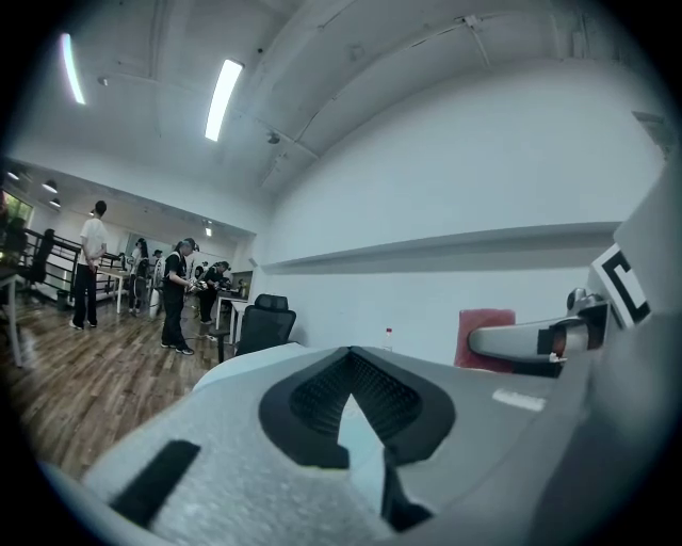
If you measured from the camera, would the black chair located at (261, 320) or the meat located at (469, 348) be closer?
The nearer one is the meat.
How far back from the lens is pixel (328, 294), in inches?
I'd estimate 60.6 in.
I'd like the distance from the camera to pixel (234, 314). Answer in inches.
Somewhere near 96.0 in.
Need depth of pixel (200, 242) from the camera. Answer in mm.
About 4965 mm.
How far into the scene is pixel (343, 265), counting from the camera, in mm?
About 1473 mm.
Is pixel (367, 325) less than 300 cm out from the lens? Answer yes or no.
Yes.
